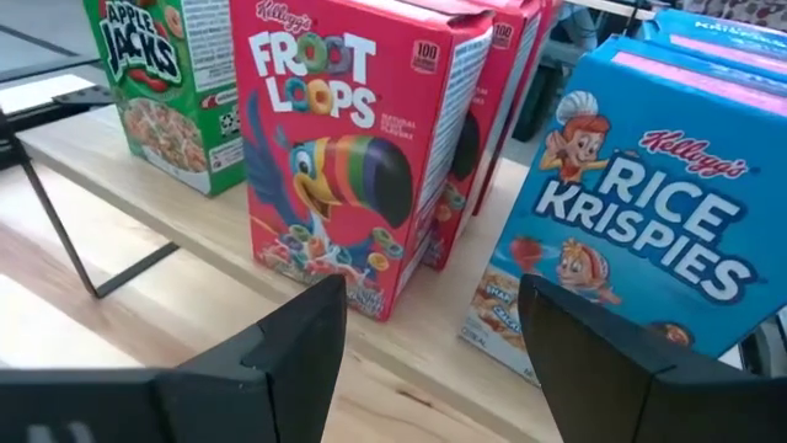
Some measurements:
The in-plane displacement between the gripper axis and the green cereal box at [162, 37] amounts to 11 cm left and 7 cm up.
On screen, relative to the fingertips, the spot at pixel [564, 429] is lower.
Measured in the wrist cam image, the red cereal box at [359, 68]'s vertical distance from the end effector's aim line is 6 cm up.
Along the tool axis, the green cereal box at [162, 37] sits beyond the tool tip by 9 cm.
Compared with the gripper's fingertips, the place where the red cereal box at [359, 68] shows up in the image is higher.
